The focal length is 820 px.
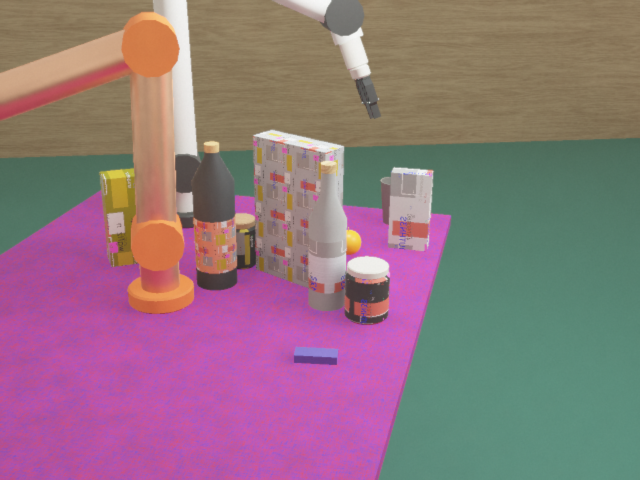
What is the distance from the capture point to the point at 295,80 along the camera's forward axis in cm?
521.1

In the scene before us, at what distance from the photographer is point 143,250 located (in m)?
1.594

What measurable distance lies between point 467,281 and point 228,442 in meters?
2.383

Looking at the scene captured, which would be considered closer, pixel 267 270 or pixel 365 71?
pixel 267 270

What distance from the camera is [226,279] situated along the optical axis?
1.744 meters

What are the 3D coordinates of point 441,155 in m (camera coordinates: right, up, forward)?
(0.782, 0.544, 5.266)

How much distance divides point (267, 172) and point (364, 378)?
1.731 ft

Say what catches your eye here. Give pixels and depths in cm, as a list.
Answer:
- bottle (214,222): 168.7 cm
- box (288,199): 171.9 cm

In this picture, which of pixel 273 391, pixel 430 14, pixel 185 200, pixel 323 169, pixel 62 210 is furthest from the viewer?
pixel 430 14

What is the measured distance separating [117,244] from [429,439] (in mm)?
1166

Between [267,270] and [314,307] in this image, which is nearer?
[314,307]

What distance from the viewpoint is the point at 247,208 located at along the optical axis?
2217mm

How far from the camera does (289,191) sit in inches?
67.34

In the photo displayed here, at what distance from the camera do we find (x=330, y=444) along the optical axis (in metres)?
1.252

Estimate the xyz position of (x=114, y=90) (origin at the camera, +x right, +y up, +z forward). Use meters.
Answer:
(-1.273, 0.926, 5.071)

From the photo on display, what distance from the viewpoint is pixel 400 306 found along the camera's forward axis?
66.32 inches

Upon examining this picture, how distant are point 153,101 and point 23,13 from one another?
3.777 metres

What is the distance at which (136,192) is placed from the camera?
5.224 feet
